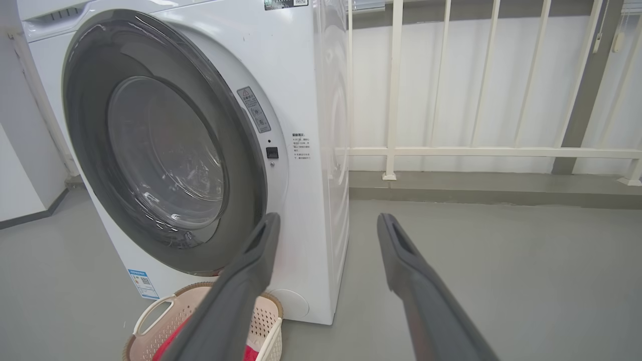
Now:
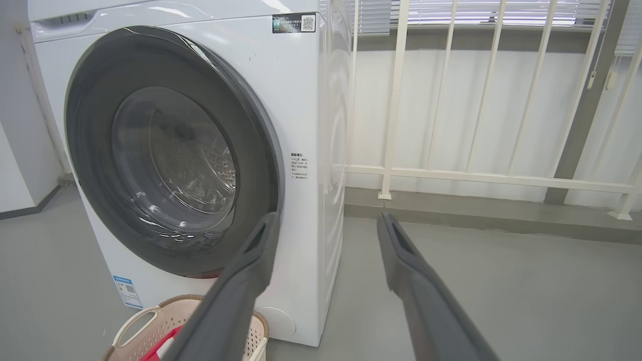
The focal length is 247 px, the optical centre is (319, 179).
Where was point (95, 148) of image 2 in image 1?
[97, 145]
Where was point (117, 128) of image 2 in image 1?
[116, 123]
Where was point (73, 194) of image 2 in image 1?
[82, 195]
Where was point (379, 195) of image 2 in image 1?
[384, 177]
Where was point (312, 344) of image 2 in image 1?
[326, 323]
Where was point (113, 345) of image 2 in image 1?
[134, 333]
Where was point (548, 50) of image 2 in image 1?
[551, 14]
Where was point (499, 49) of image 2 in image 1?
[500, 16]
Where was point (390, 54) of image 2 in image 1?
[388, 29]
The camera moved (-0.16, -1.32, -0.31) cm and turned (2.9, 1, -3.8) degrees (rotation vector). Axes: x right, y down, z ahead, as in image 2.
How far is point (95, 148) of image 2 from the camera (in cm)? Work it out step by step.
In image 1: (97, 145)
Lens distortion: small
Corrected for the turn = (97, 145) rotated by (-2.9, -1, 3.8) degrees = (93, 142)
Shift in y = 142 - 148 = -6 px, too small to triangulate
Estimated depth ~ 51.1 cm
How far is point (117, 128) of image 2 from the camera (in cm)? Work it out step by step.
In image 1: (116, 123)
Lens distortion: small
Corrected for the turn = (116, 123) rotated by (-2.9, -1, 3.8) degrees = (115, 122)
Shift in y = 122 - 128 = -6 px, too small to triangulate
Estimated depth ~ 50.9 cm
